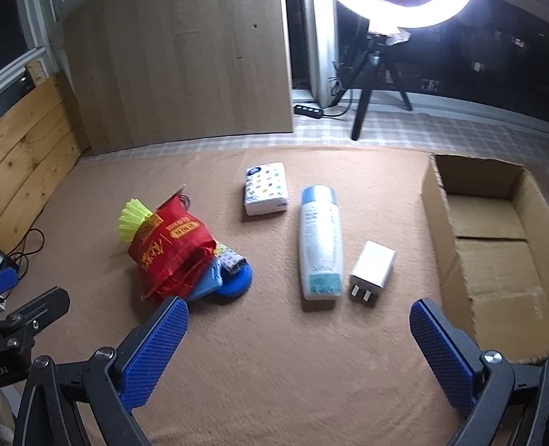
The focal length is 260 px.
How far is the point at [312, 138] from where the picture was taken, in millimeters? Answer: 424 millimeters
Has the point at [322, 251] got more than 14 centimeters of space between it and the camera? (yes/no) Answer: Yes
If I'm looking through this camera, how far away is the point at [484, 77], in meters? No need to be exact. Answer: 0.37 meters
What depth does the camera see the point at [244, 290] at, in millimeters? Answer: 262 millimeters
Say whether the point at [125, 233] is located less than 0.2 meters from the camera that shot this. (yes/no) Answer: No
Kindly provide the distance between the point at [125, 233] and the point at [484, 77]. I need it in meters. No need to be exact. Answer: 0.72 meters
